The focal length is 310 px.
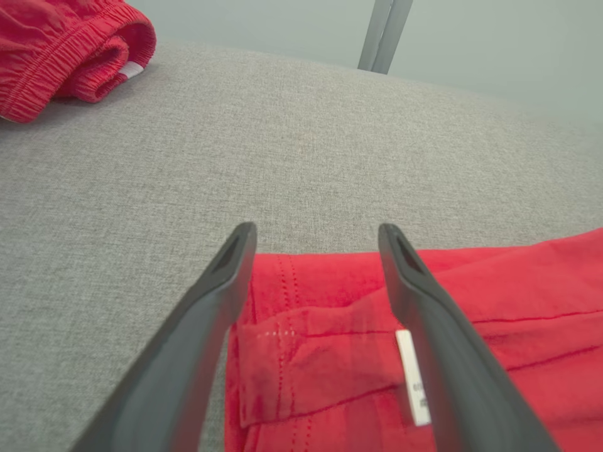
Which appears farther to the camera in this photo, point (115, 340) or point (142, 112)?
point (142, 112)

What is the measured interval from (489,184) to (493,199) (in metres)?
0.02

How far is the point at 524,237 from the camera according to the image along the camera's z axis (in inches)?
7.68

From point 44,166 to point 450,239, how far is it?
24.5 cm

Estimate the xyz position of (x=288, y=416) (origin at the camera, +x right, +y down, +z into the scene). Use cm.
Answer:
(-0.4, 6.6, 10.7)

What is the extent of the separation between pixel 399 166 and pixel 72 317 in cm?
21.0

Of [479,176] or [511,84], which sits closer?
[479,176]

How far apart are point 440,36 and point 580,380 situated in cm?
69.7

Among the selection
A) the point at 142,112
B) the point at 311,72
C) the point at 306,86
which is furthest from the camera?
the point at 311,72

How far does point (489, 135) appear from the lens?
11.17 inches

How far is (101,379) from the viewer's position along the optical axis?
0.12 metres

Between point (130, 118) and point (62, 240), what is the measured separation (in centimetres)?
10.7

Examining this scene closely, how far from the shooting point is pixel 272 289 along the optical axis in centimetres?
12.6

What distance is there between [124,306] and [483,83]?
32.82 inches

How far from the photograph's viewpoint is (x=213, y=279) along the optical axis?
81mm

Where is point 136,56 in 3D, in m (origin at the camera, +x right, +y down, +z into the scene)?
(-0.142, -0.147, 0.257)

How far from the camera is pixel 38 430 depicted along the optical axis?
0.11m

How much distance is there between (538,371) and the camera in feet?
0.43

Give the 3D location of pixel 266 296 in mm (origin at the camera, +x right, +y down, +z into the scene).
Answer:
(-14, 29, 125)

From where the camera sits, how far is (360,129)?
0.25 meters

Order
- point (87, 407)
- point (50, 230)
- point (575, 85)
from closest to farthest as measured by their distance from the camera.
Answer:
point (87, 407) → point (50, 230) → point (575, 85)

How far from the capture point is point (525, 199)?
0.22 m

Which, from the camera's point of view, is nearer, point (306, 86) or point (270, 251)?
point (270, 251)
